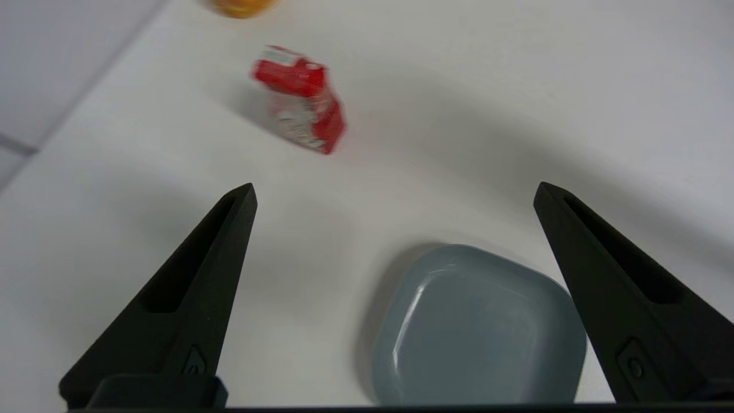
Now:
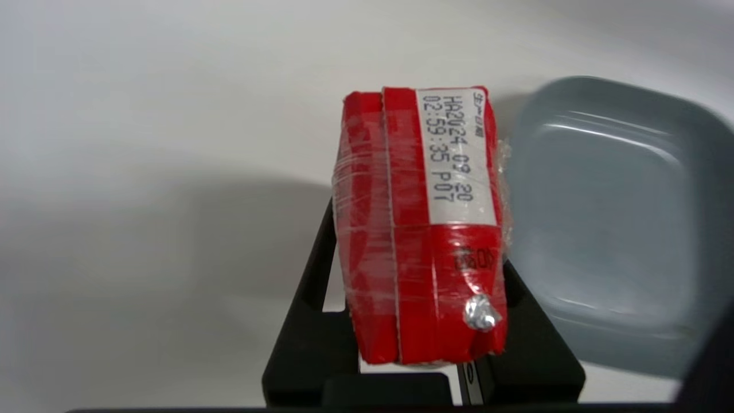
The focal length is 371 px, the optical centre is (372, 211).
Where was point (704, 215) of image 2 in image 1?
[549, 356]
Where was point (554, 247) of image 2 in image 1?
[424, 355]
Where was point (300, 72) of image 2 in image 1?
[290, 208]
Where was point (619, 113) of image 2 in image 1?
[495, 270]
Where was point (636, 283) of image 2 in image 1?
[479, 394]
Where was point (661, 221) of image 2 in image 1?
[512, 354]
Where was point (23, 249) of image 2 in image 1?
[130, 289]
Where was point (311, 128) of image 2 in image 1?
[289, 245]
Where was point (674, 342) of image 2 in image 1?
out of view
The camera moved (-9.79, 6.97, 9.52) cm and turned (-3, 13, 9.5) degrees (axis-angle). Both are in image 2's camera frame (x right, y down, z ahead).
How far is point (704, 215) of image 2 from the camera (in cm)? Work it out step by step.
Match in image 1: (549, 356)
Lens distortion: small
Without the rotation = (549, 356) rotated by (3, -13, -9.5) degrees = (470, 302)
Parallax in x = 470 − 704 = -234 px
Pixels from centre = 470 − 372 = 98 px
Depth = (focal length × move right − pixels from centre × move ahead) / parallax = (371 × (-9.79) − 98 × 9.52) / (-234) = (-3632.09 − 932.96) / (-234) = -4565.05 / (-234) = 19.5 cm
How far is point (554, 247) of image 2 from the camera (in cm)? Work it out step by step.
Match in image 1: (424, 355)
Lens distortion: small
Without the rotation = (424, 355) rotated by (3, -13, -9.5) degrees = (360, 328)
Parallax in x = 360 − 554 = -194 px
Pixels from centre = 360 − 372 = -12 px
Depth = (focal length × move right − pixels from centre × move ahead) / parallax = (371 × (-9.79) − (-12) × 9.52) / (-194) = (-3632.09 − (-114.24)) / (-194) = -3517.85 / (-194) = 18.1 cm
